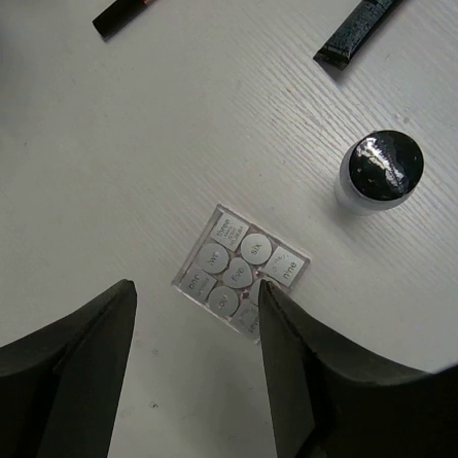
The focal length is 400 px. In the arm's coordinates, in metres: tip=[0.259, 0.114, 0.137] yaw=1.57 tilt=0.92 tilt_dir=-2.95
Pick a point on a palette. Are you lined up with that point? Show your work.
Palette: pixel (235, 254)
Spot straight below the gripper: (246, 273)
Offset right in the image ≈ -0.008 m
Offset up in the image ≈ 0.012 m
Image right, in the arm's axes = (cos(yaw), sin(yaw)) = (cos(1.57), sin(1.57)) = (0.001, 1.000)
Image up, in the arm's axes = (-sin(yaw), cos(yaw)) = (-1.000, 0.001)
Move = offset right × image right + offset up × image up = -0.008 × (0.001, 1.000) + 0.012 × (-1.000, 0.001) = (-0.012, -0.008) m
Target = tip + move = (0.259, 0.114) + (-0.012, -0.008) = (0.247, 0.106) m
Distance to move = √((-0.012)² + (-0.008)²) = 0.014 m
Lined up (within 0.02 m)? 0.014 < 0.02, so yes
